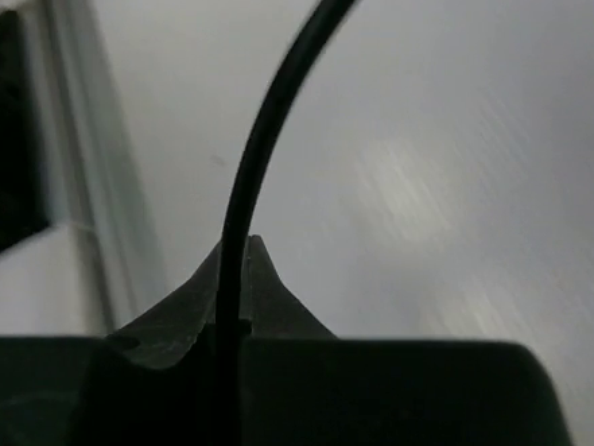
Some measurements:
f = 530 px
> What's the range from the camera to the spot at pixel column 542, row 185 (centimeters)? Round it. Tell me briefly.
About 22cm from the camera.
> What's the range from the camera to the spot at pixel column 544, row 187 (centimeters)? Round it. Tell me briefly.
22cm.
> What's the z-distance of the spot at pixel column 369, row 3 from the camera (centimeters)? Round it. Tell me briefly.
It's about 28cm away.
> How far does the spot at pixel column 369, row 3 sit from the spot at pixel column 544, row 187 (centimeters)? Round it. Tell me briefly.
Close to 13cm.
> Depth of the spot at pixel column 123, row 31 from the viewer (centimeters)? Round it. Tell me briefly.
It's about 33cm away.
